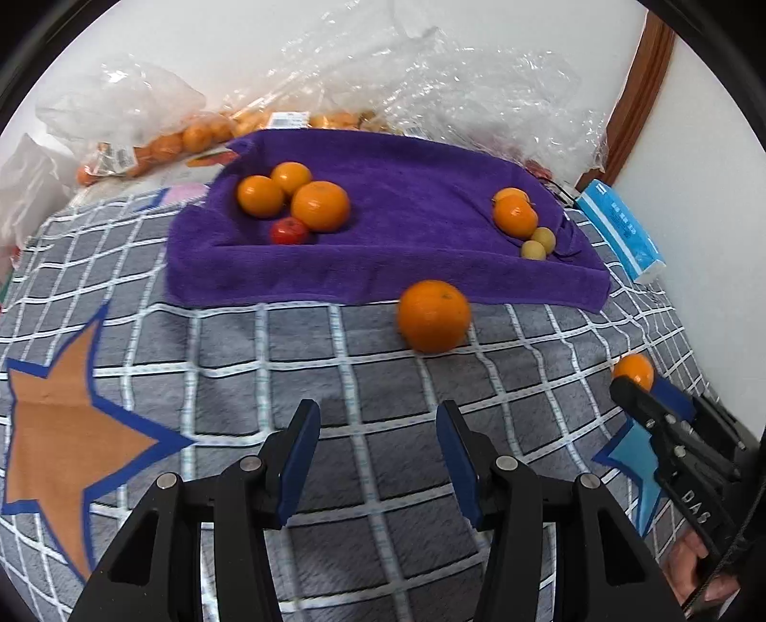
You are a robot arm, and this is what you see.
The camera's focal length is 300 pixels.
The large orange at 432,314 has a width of 4.0 cm.
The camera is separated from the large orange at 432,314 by 15.0 cm.
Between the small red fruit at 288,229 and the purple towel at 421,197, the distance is 14.6 cm.
